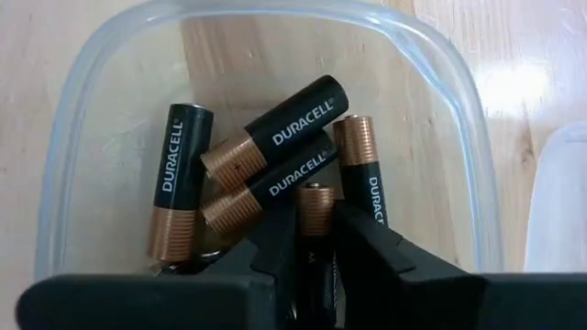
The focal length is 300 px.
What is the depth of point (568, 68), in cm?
13.7
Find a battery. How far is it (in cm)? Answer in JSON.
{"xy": [258, 148], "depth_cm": 9.3}
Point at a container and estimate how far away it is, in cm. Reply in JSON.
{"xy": [225, 55], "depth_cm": 10.9}
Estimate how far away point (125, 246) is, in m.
0.104
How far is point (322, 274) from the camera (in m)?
0.095
